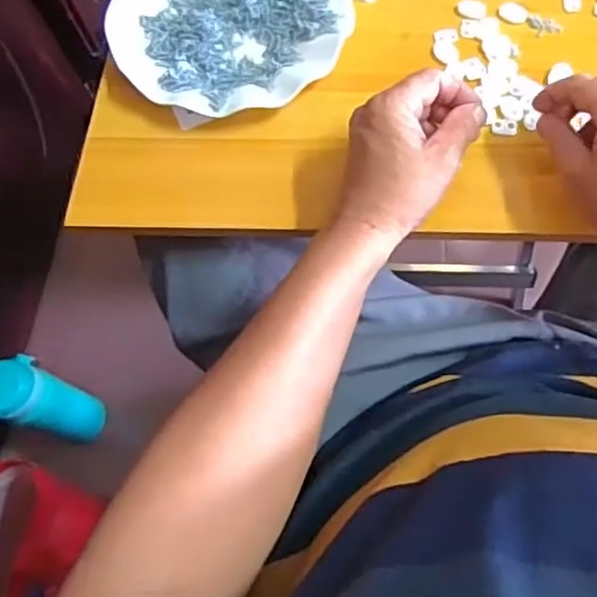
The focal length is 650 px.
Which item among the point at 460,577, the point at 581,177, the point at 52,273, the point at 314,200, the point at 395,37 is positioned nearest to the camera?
the point at 460,577

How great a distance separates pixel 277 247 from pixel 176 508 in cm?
22.7

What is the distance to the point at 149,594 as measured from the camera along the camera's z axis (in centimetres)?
31.6

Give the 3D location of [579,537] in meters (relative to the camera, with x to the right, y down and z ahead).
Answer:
(0.124, 0.104, 0.285)

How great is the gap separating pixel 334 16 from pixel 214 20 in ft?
0.323

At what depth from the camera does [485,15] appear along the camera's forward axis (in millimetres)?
501

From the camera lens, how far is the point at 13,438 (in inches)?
37.42

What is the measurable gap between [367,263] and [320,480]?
13.6 cm

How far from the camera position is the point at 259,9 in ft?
1.686

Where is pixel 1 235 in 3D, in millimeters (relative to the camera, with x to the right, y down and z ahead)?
(-383, -89, 906)

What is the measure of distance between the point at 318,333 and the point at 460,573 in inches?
6.00

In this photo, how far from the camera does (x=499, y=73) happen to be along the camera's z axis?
482 millimetres

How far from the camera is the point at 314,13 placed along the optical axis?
0.502 metres

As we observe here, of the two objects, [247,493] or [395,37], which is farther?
[395,37]

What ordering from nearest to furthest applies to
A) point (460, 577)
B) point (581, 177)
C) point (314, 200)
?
point (460, 577), point (581, 177), point (314, 200)

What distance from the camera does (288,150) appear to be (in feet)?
1.633

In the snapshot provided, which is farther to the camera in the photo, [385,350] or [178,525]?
[385,350]

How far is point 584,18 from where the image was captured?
0.493 m

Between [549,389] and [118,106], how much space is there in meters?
0.378

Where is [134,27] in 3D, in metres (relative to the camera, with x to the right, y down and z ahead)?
(-0.128, -0.216, 0.512)

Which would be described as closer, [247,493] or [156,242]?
[247,493]

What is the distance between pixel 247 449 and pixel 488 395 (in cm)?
16.6

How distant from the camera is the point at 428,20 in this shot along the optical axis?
513mm
